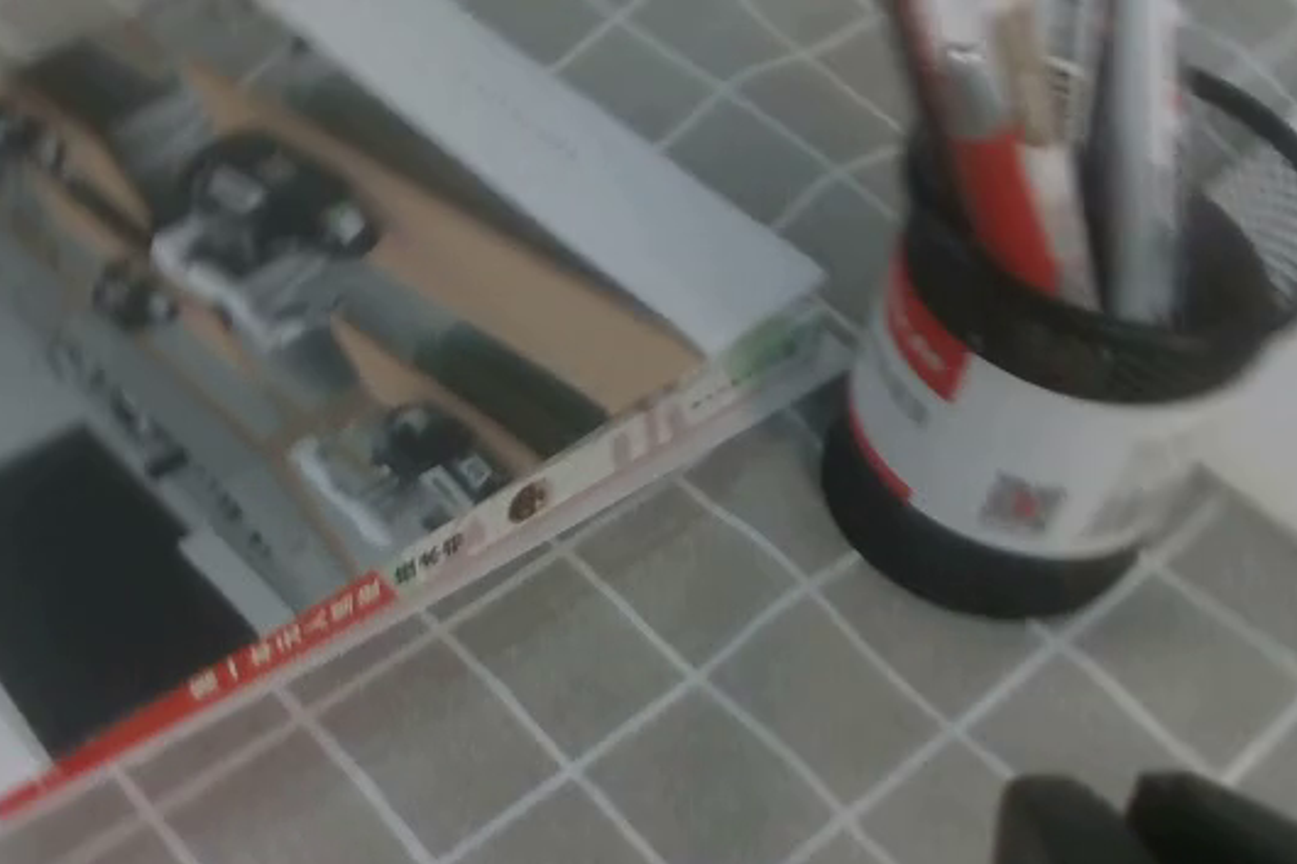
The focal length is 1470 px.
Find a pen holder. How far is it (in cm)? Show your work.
Position in the image: (1009, 449)
Opposite edges: (906, 223), (1199, 426)
Apparent size = sqrt((1199 - 906)^2 + (426 - 223)^2) = 356 px
Real size ≈ 7.3 cm
Distance from the camera = focal length * real size / apparent size = 1470 * 7.3 / 356 = 30.1 cm
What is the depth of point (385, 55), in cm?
43.7
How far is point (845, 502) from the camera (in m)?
0.364
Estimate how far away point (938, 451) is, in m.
0.326
